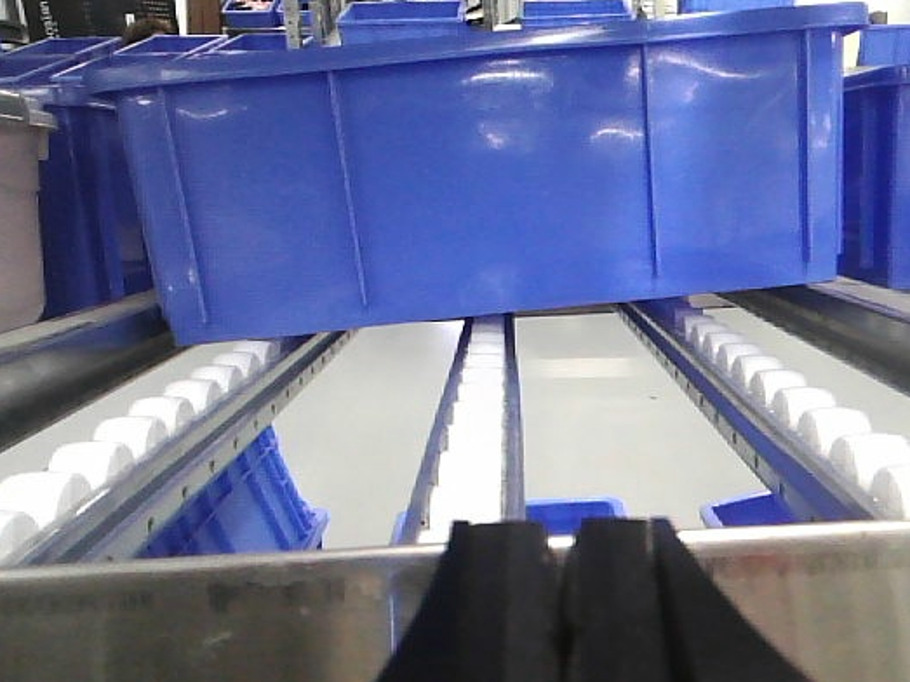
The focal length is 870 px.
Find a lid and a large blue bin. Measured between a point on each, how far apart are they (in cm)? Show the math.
Lid: at (14, 106), depth ≈ 48.0 cm
Large blue bin: at (655, 159), depth ≈ 53.7 cm
Gap in the image plane ≈ 35.8 cm
Depth gap = 53.7 − 48.0 = 5.7 cm
Straight-line distance = √(gap in the image plane² + depth gap²) = √(35.8² + 5.7²) = 36.3 cm
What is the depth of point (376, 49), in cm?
51.5
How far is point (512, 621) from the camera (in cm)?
8.8
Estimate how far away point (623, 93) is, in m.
0.520
